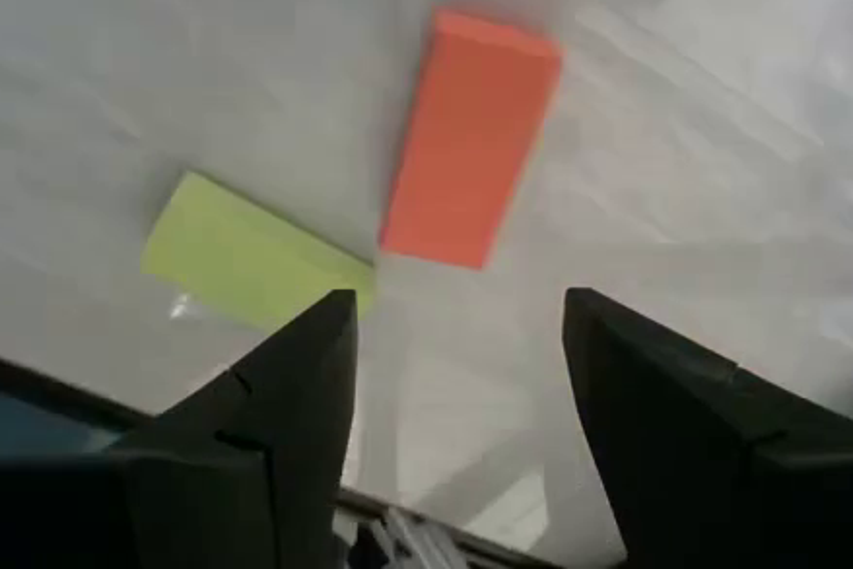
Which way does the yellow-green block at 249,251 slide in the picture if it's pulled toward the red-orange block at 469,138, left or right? right
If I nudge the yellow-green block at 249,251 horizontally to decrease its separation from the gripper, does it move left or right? right
